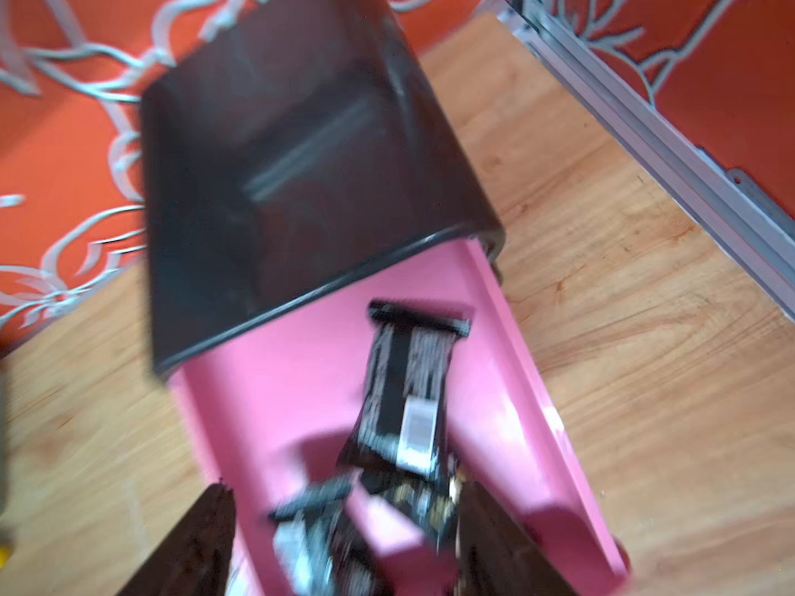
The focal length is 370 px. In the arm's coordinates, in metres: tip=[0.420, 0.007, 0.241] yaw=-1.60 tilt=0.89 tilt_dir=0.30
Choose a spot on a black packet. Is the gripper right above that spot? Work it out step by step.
Black packet: at (396, 439)
Where the gripper would land: (417, 477)
Error right in the picture ≈ -0.007 m
Error up in the picture ≈ 0.016 m
Picture right, in the arm's axes = (cos(yaw), sin(yaw)) = (cos(-1.60), sin(-1.60)) = (-0.029, -1.000)
Picture up, in the arm's axes = (-sin(yaw), cos(yaw)) = (1.000, -0.029)
Move = error right × picture right + error up × picture up = -0.007 × (-0.029, -1.000) + 0.016 × (1.000, -0.029) = (0.016, 0.007) m
Goal = tip + move = (0.420, 0.007) + (0.016, 0.007) = (0.436, 0.014) m
Length of the move = √(0.016² + 0.007²) = 0.017 m
Lined up (within 0.02 m)? 0.017 < 0.02, so yes
